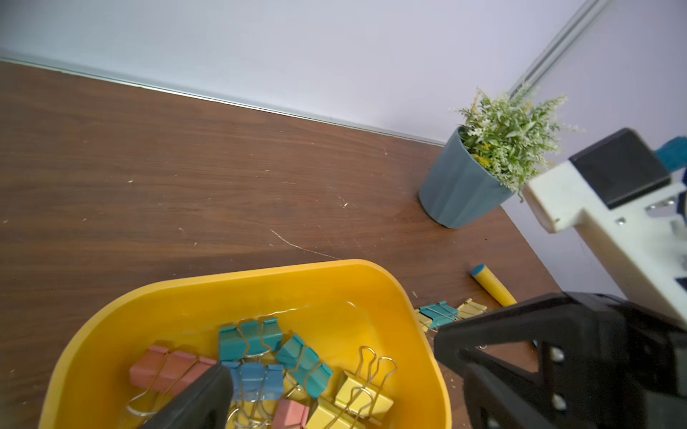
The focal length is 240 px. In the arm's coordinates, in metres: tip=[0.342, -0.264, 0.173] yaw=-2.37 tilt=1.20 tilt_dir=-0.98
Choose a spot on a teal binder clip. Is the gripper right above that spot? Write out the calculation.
Teal binder clip: at (308, 373)
Going straight down, the gripper lands at: (268, 409)
Offset right in the picture ≈ 0.028 m
Offset up in the picture ≈ 0.024 m
Picture right, in the arm's axes = (cos(yaw), sin(yaw)) = (cos(-2.37), sin(-2.37)) = (-0.717, -0.697)
Picture up, in the arm's axes = (-sin(yaw), cos(yaw)) = (0.697, -0.717)
Move = offset right * picture right + offset up * picture up = 0.028 * (-0.717, -0.697) + 0.024 * (0.697, -0.717) = (-0.003, -0.037) m
New position = tip + move = (0.342, -0.264) + (-0.003, -0.037) = (0.339, -0.301) m
Distance to move = sqrt((-0.003)^2 + (-0.037)^2) = 0.037 m
Lined up (within 0.02 m)? 0.037 >= 0.02, so no
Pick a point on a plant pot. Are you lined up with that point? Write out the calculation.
Plant pot: at (461, 192)
Going straight down, the gripper lands at: (268, 409)
Offset right in the picture ≈ 0.229 m
Offset up in the picture ≈ 0.260 m
Picture right, in the arm's axes = (cos(yaw), sin(yaw)) = (cos(-2.37), sin(-2.37)) = (-0.717, -0.697)
Picture up, in the arm's axes = (-sin(yaw), cos(yaw)) = (0.697, -0.717)
Move = offset right * picture right + offset up * picture up = 0.229 * (-0.717, -0.697) + 0.260 * (0.697, -0.717) = (0.017, -0.346) m
New position = tip + move = (0.342, -0.264) + (0.017, -0.346) = (0.359, -0.610) m
Distance to move = sqrt(0.017^2 + (-0.346)^2) = 0.346 m
Lined up (within 0.02 m)? 0.346 >= 0.02, so no
